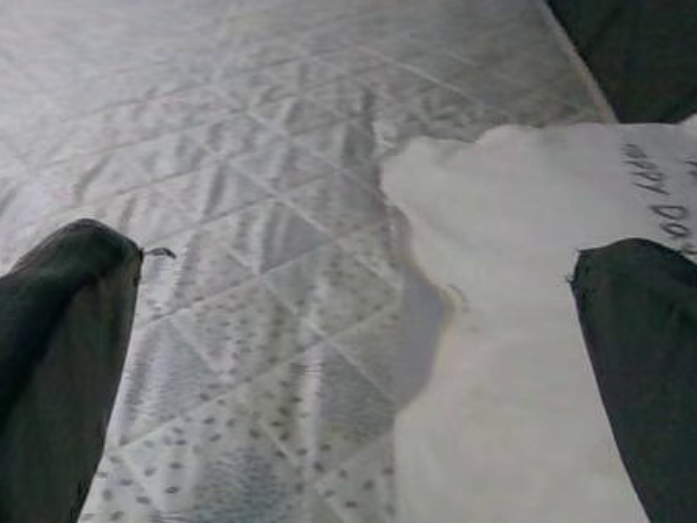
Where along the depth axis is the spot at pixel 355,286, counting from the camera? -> Roughly 64.0 centimeters
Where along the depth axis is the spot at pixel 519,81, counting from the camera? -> Roughly 99.4 centimeters
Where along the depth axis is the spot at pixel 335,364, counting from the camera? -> Roughly 56.6 centimeters
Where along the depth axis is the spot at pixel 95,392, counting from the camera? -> Roughly 8.4 centimeters
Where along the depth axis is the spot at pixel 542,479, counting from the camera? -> Roughly 34.5 centimeters
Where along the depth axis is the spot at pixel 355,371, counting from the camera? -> Roughly 56.3 centimeters
